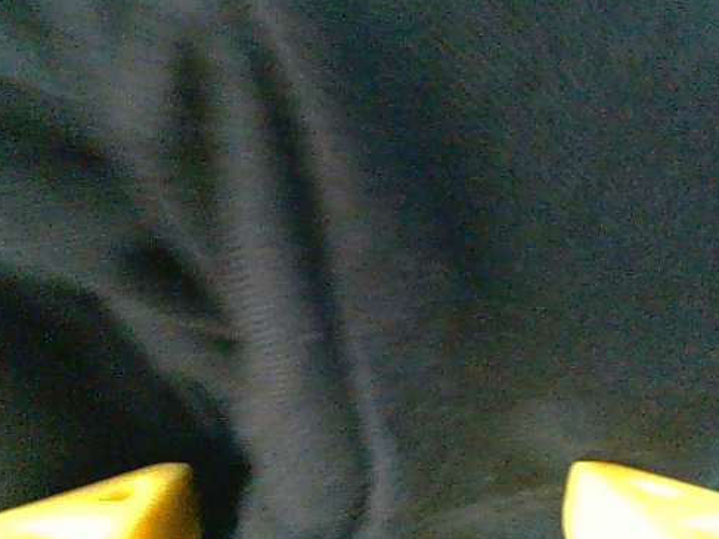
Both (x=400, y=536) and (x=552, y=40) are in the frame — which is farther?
(x=400, y=536)

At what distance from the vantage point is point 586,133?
0.068m

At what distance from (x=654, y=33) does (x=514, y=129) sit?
20 millimetres

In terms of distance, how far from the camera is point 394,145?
0.065 meters

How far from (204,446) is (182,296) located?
0.085ft

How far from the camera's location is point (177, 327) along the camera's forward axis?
75 mm

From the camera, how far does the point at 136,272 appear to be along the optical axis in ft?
0.235

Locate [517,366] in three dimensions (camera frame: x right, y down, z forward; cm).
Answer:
(2.2, 1.3, 7.8)

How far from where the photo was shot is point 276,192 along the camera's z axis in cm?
6.7

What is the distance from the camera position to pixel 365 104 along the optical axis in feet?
0.207

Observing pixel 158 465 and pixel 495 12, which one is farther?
pixel 158 465

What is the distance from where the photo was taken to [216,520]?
0.293ft

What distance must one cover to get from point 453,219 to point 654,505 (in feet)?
0.147

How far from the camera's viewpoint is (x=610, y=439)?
82 millimetres

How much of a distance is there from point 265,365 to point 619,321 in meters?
0.047

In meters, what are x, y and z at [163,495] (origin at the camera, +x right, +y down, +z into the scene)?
(-0.027, 0.031, 0.080)

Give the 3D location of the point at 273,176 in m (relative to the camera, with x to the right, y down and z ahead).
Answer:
(-0.010, -0.011, 0.066)

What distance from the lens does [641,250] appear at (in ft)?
0.240

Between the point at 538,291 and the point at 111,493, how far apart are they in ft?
0.210

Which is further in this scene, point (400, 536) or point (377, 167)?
point (400, 536)

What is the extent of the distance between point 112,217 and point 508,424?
0.195ft
